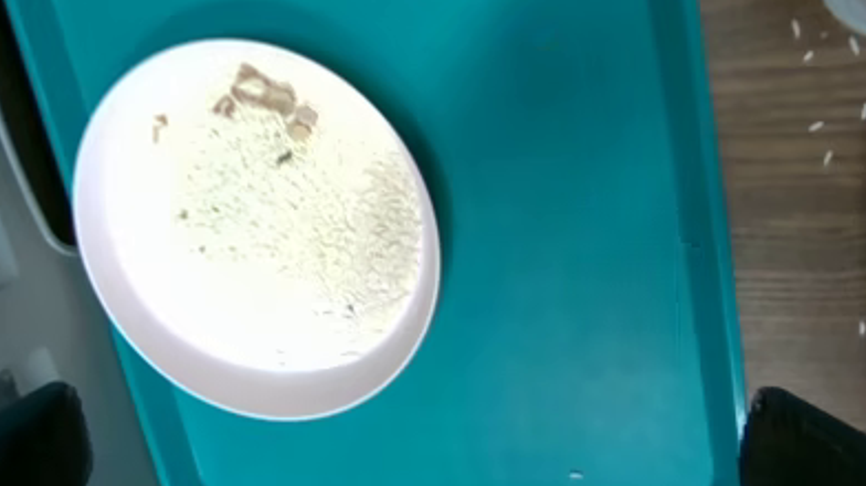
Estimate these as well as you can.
- Which half of the photo would a careless crop have to discard to lose the part of the white dish at (135, 277), left or right?
- Left.
- With columns numbered from the left edge, is the column shift that would bring the white dish at (135, 277) to the centre positive or negative?
- Positive.
